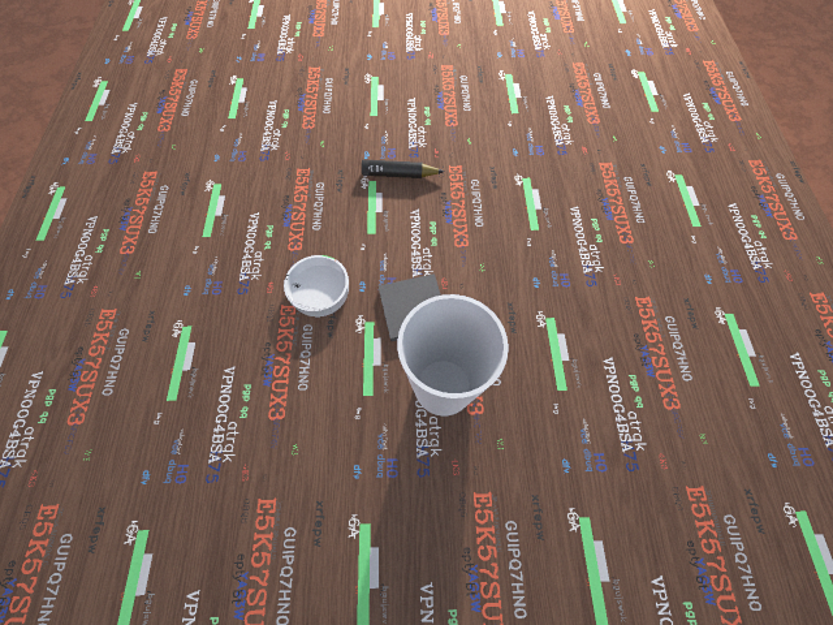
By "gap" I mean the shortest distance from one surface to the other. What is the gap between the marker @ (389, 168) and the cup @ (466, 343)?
Approx. 20.5 centimeters.
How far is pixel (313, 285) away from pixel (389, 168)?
Approx. 15.6 centimeters.
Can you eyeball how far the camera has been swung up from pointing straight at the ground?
Approx. 25°.
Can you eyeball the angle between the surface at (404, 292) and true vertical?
Approx. 90°.
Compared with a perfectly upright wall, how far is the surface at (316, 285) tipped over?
Approx. 90°.
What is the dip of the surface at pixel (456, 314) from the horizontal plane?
Approx. 84°.
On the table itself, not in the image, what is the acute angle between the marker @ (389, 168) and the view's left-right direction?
Approx. 4°.
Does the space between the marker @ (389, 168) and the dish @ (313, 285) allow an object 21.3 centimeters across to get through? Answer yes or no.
No.
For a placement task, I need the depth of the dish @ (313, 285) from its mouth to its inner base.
Approx. 1.3 centimeters.
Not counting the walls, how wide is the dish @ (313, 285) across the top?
Approx. 5.5 centimeters.
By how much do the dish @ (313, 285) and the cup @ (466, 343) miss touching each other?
Approx. 9.4 centimeters.
